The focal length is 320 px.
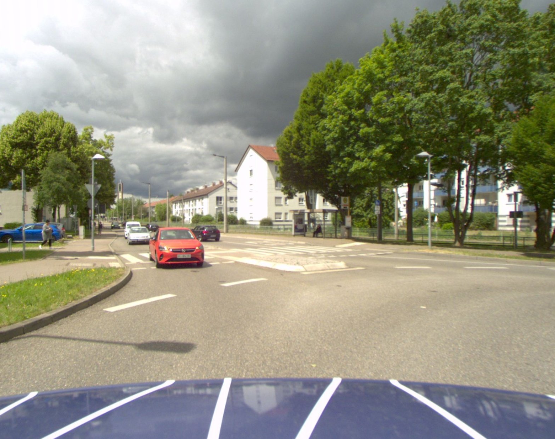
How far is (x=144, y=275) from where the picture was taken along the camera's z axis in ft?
32.4

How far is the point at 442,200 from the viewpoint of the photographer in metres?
55.7

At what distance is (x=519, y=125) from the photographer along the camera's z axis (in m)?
16.1

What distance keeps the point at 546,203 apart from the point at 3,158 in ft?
133

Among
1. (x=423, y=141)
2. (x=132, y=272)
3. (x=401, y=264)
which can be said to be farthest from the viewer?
(x=423, y=141)

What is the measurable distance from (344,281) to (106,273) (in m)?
6.90

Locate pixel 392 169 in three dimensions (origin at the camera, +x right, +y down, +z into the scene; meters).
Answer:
(6.71, -3.01, 20.89)

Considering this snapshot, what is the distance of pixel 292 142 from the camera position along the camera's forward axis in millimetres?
26481

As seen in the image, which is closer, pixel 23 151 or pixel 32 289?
pixel 32 289

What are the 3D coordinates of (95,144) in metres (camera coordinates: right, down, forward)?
(-29.70, -12.17, 48.60)

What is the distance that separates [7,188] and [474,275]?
128ft

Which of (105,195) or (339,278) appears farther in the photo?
(105,195)

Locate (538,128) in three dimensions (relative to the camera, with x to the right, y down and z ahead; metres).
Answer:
(11.06, -3.94, 15.96)

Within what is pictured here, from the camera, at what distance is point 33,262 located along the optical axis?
35.3ft

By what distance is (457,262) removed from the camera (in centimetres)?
1534

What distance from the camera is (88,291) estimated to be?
6.68 metres

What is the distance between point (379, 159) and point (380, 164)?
41cm

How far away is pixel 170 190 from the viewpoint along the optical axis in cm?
5203

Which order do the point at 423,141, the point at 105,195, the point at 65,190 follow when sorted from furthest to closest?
the point at 105,195 → the point at 65,190 → the point at 423,141

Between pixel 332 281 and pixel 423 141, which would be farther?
pixel 423 141

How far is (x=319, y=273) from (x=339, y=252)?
8202 millimetres

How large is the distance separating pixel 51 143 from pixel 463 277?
36695mm

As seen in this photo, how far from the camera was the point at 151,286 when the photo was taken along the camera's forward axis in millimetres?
8148
